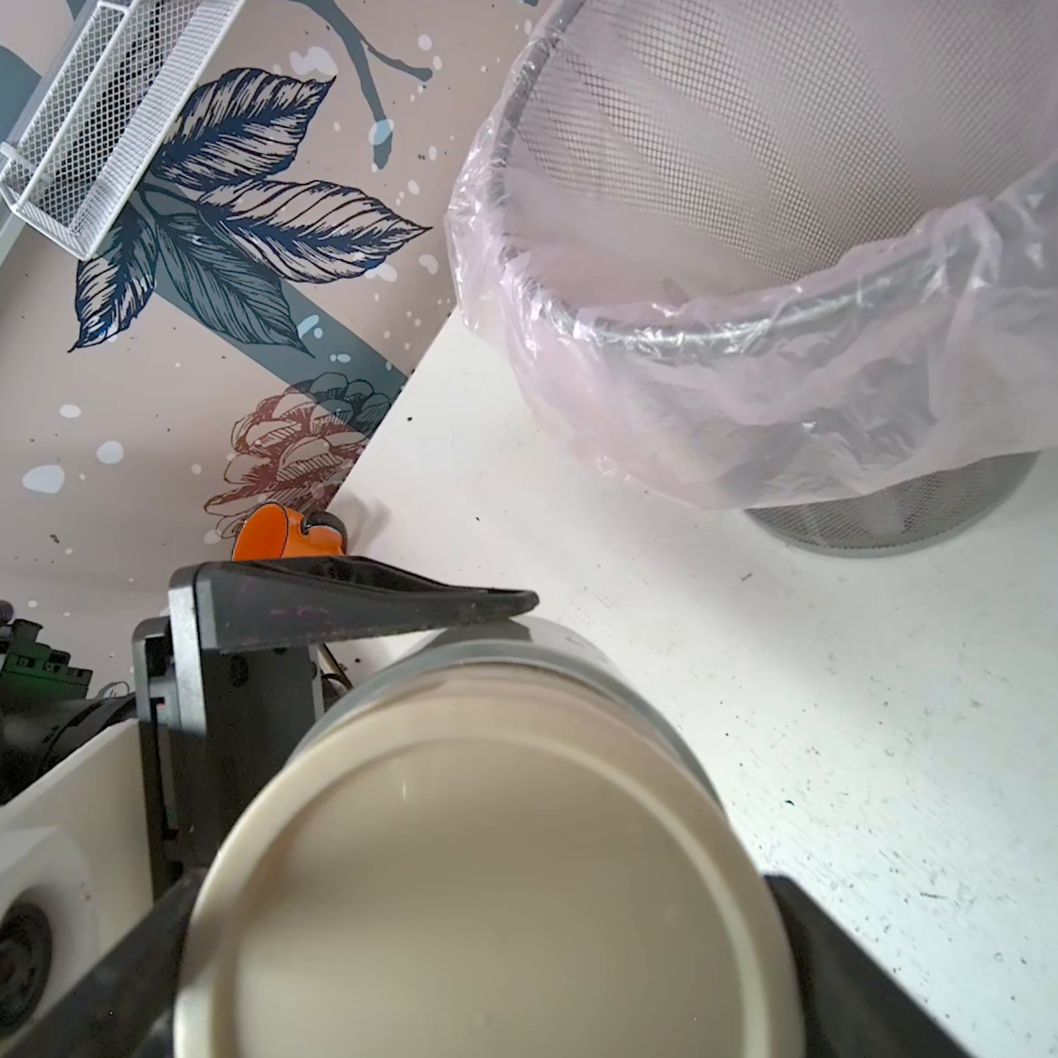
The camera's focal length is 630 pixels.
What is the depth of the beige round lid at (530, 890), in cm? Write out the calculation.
Physical size ≈ 6.9 cm
Edge pixels: (202, 890), (766, 890)
Size in the image = 766 - 202 = 564 px
Depth = focal length × physical size / size in the image = 630 × 6.9 / 564 = 7.7 cm
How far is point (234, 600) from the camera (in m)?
0.15
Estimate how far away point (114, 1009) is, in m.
0.07
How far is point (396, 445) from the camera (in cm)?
69.1
